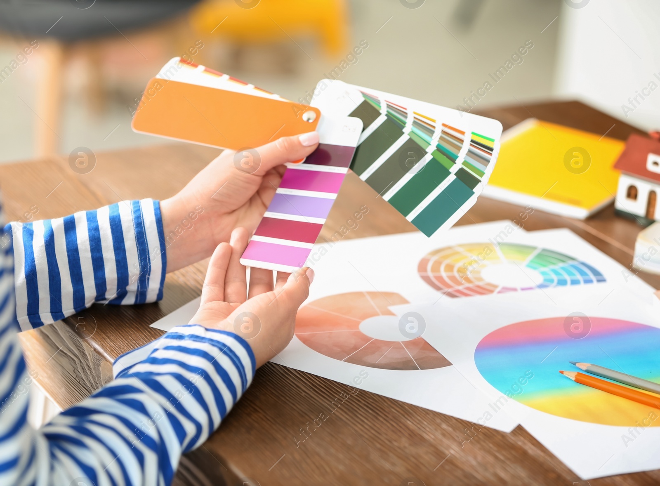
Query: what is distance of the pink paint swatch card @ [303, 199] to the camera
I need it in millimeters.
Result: That's 720mm.
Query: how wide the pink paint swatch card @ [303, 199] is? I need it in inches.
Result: 1.7in, roughly.
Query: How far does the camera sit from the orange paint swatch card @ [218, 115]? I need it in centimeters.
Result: That's 73.8cm.
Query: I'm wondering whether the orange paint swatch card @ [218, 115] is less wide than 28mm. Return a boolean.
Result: false
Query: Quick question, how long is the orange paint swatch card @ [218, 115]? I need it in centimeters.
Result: Maybe 13.9cm.
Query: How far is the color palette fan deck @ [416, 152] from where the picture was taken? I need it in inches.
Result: 28.4in from the camera.
